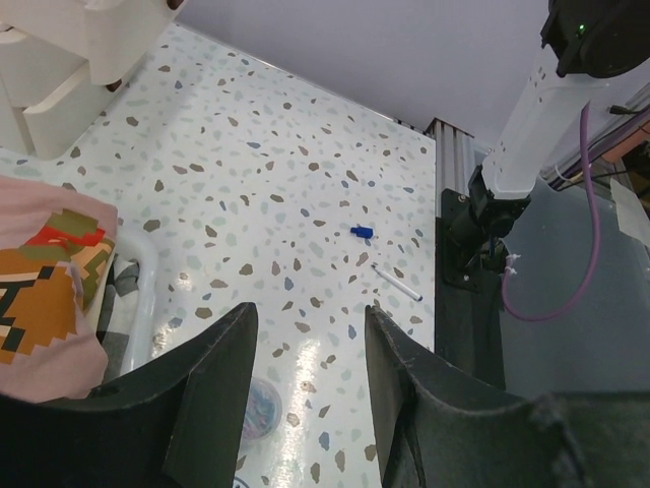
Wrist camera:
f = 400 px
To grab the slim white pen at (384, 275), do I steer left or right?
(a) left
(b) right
(b) right
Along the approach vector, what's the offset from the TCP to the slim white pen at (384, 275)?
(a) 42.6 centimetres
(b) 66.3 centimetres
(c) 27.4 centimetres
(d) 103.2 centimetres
(c) 27.4 centimetres
